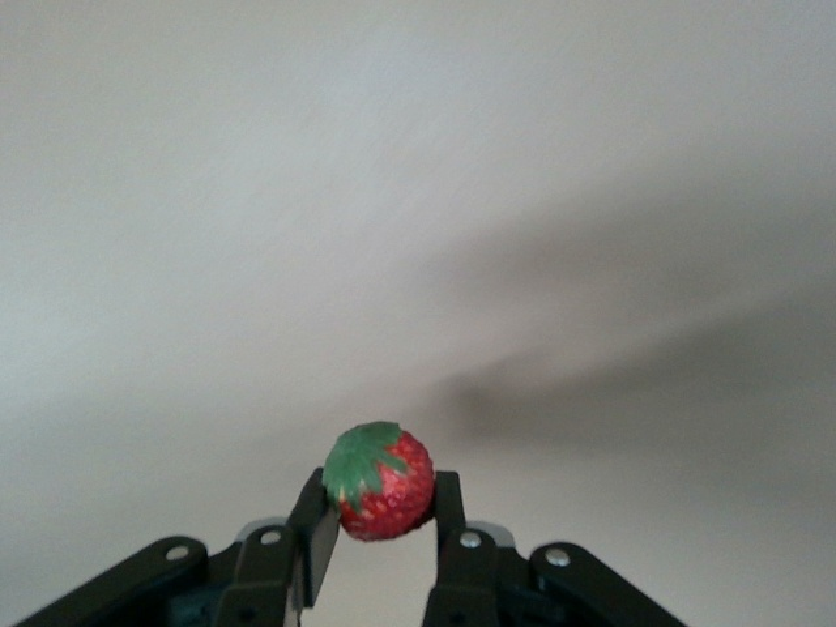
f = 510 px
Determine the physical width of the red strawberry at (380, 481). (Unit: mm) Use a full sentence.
The width of the red strawberry at (380, 481) is 29 mm.
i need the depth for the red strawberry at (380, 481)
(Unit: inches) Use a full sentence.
The estimated depth of the red strawberry at (380, 481) from the camera is 5.3 in.
